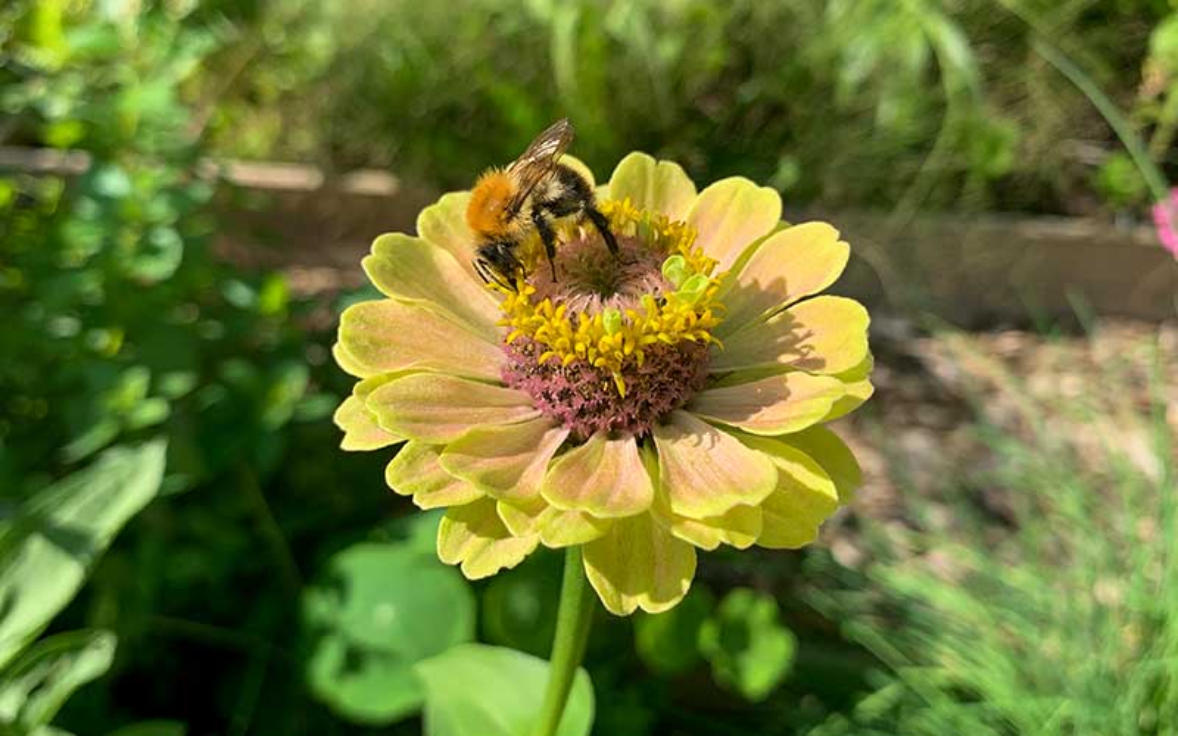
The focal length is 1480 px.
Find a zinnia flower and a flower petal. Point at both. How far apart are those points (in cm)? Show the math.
Zinnia flower: at (613, 383), depth ≈ 17.8 cm
Flower petal: at (445, 407), depth ≈ 17.4 cm
Gap across the image ≈ 2.0 cm
Depth gap = 17.8 − 17.4 = 0.4 cm
Straight-line distance = √(gap across the image² + depth gap²) = √(2.0² + 0.4²) = 2.0 cm
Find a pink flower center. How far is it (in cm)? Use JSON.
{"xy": [586, 379], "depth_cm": 17.7}
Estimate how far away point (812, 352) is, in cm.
17.4
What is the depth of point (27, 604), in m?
0.23
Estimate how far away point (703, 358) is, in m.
0.18
